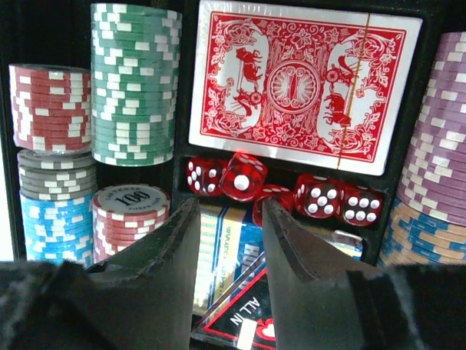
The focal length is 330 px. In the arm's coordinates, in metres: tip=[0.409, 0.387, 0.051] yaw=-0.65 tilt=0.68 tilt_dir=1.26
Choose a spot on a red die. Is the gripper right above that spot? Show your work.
Red die: at (243, 178)
Spot straight below the gripper: (234, 199)
Offset right in the image ≈ 0.004 m
Offset up in the image ≈ 0.011 m
Image right, in the arm's axes = (cos(yaw), sin(yaw)) = (cos(-0.65), sin(-0.65)) = (0.796, -0.605)
Image up, in the arm's axes = (-sin(yaw), cos(yaw)) = (0.605, 0.796)
Move = offset right · image right + offset up · image up = 0.004 · (0.796, -0.605) + 0.011 · (0.605, 0.796) = (0.010, 0.006) m
New position = tip + move = (0.409, 0.387) + (0.010, 0.006) = (0.419, 0.393) m
Length of the move = √(0.010² + 0.006²) = 0.012 m
Lined up (within 0.02 m)? 0.012 < 0.02, so yes
